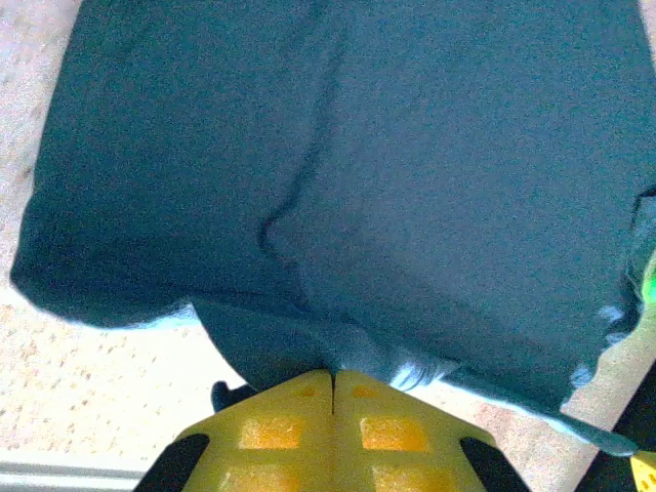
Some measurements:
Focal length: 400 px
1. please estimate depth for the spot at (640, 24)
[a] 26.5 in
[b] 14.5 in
b
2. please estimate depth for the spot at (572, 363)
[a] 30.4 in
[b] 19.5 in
b
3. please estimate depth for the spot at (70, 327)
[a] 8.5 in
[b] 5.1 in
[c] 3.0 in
a
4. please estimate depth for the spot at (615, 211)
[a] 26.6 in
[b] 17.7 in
b
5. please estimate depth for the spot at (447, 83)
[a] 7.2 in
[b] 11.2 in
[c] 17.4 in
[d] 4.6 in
b
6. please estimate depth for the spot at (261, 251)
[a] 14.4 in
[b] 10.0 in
b
